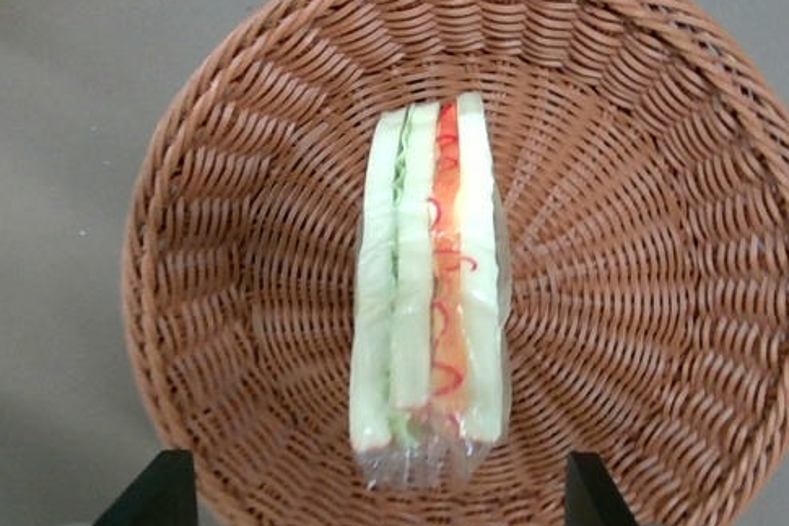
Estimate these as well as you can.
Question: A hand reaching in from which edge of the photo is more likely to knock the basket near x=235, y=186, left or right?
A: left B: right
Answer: A: left

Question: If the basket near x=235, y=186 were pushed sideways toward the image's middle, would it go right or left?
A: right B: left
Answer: A: right

